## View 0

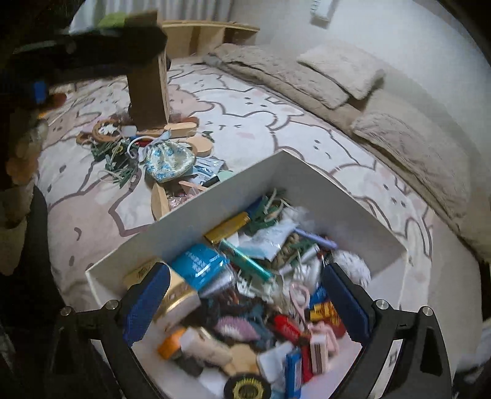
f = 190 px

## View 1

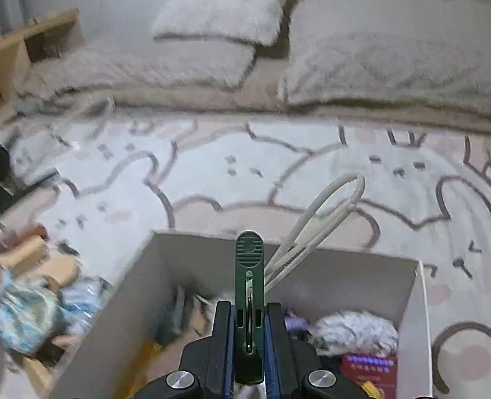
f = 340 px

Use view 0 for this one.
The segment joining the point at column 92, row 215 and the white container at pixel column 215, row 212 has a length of 24.8 cm.
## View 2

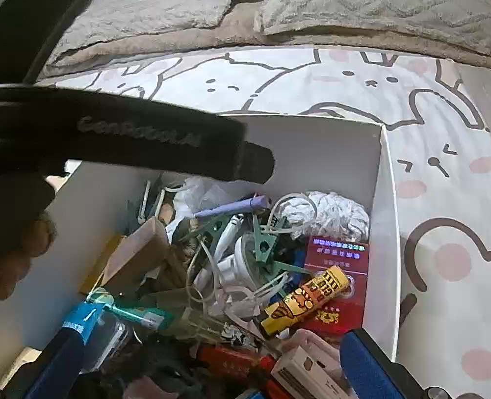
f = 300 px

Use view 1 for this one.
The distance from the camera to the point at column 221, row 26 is 91.0 cm.
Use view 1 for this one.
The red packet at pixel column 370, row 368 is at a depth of 28.2 cm.
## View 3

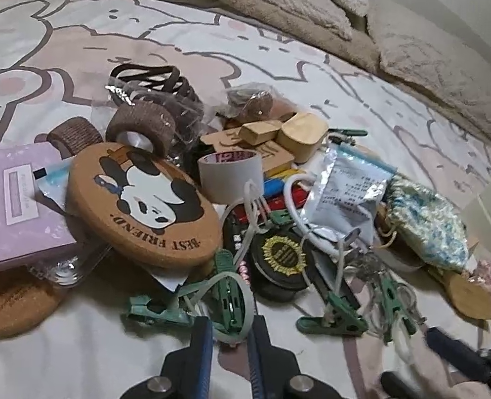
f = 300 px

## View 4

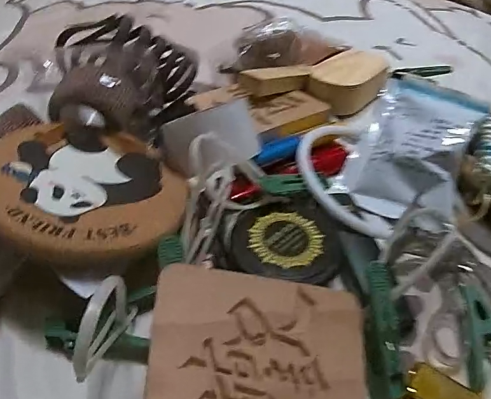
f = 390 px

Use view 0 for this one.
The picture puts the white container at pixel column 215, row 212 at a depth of 24.9 cm.
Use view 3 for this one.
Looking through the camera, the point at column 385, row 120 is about 51.2 cm away.
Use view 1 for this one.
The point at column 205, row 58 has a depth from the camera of 89.1 cm.
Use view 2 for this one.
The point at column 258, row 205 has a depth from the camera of 26.9 cm.
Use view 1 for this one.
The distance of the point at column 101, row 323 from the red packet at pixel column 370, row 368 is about 24.8 cm.
